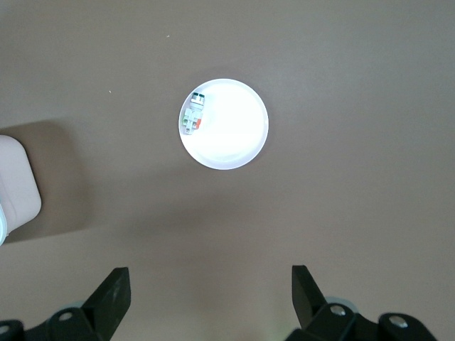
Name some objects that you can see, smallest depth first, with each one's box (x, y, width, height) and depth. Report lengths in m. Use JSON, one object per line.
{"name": "white plastic container", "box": [0, 135, 41, 110], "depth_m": 0.552}
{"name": "white round plate", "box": [178, 79, 91, 91], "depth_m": 0.579}

